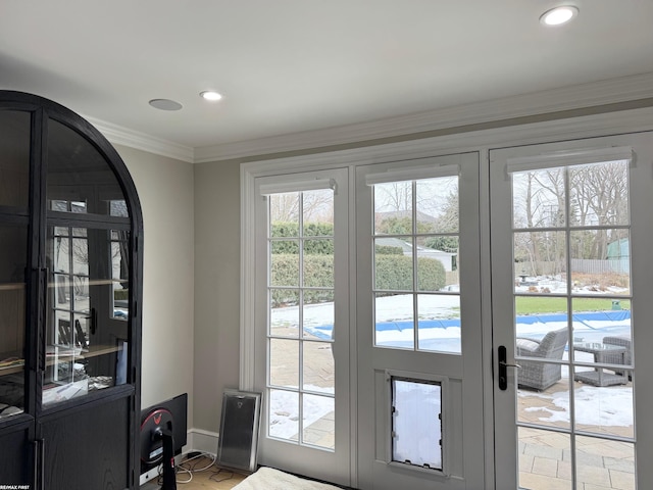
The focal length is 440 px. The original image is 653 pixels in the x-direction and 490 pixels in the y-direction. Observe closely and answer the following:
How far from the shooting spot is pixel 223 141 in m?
3.30

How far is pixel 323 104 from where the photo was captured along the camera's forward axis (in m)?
2.53

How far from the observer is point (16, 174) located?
191cm

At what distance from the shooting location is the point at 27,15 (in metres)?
1.57

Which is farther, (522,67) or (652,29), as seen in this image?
(522,67)

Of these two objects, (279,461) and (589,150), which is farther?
(279,461)

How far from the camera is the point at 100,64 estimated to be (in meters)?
1.99

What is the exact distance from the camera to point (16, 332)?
1917 mm

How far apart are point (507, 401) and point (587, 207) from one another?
1141mm

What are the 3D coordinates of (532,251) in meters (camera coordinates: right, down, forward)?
(1.14, 0.04, 2.43)

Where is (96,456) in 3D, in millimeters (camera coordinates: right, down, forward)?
(-1167, 1073, 2225)

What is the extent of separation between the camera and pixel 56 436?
204 cm

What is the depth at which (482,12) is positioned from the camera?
1.58 meters

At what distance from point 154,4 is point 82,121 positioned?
92 centimetres

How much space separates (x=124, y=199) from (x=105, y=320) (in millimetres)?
659

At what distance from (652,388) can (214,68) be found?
2624mm

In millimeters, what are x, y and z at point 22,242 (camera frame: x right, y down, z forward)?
(-1330, -11, 1922)

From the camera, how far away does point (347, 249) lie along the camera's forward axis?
2938 millimetres

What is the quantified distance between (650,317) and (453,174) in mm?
1231

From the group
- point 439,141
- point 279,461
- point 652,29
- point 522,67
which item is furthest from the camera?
point 279,461

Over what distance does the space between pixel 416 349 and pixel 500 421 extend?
60 centimetres

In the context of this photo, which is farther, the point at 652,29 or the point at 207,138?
the point at 207,138

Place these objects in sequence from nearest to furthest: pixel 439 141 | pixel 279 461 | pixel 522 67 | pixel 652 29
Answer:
pixel 652 29
pixel 522 67
pixel 439 141
pixel 279 461
